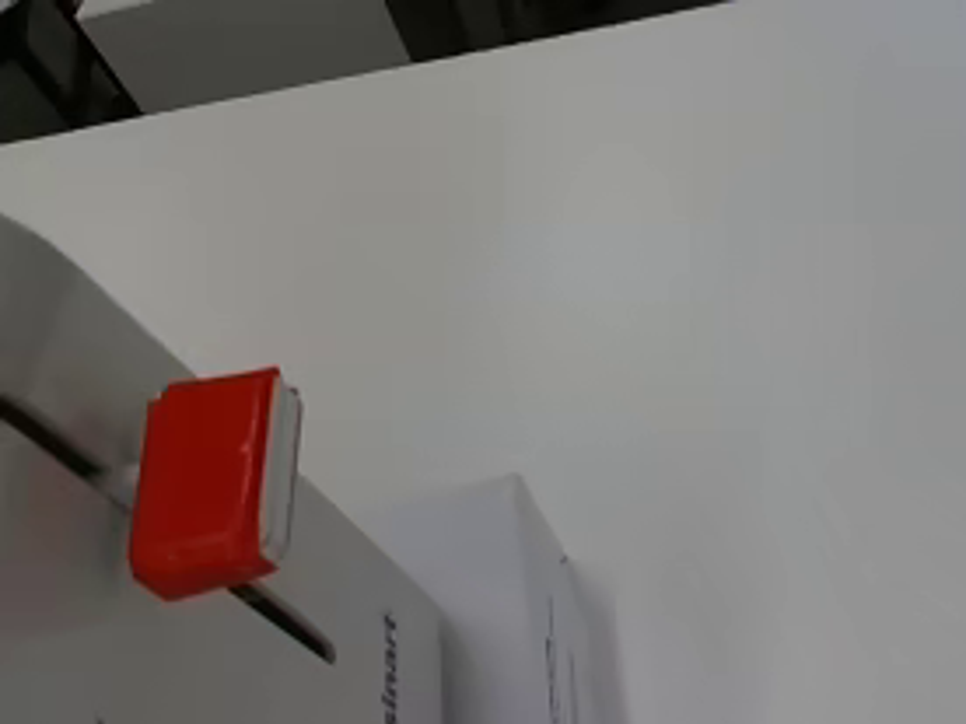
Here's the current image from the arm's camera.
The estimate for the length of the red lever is 0.033 m.
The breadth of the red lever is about 0.021 m.
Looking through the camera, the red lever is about 0.154 m away.
